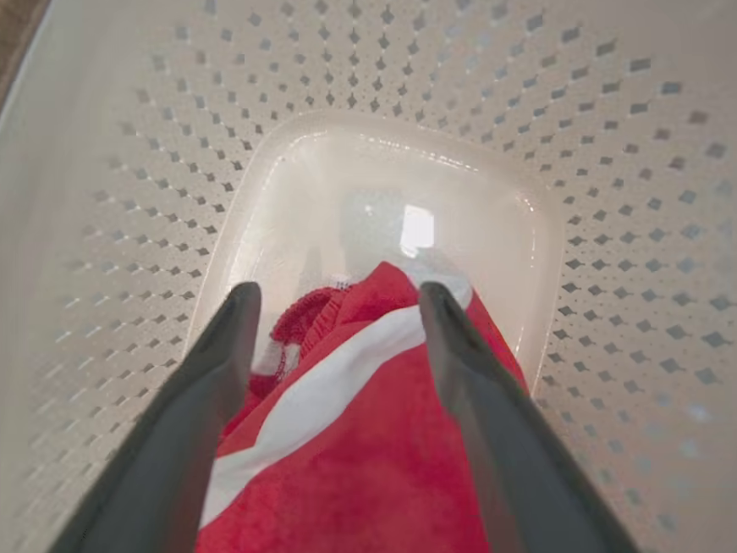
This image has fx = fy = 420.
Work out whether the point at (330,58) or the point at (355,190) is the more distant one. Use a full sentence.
For the point at (330,58) versus the point at (355,190), the deeper object is the point at (355,190).

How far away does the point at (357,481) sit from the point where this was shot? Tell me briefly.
The point at (357,481) sits 168 mm from the camera.

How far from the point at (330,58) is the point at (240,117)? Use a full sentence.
The segment joining the point at (240,117) and the point at (330,58) has a length of 48 mm.

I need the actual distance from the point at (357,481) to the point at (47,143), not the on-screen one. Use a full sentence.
The actual distance between the point at (357,481) and the point at (47,143) is close to 158 mm.

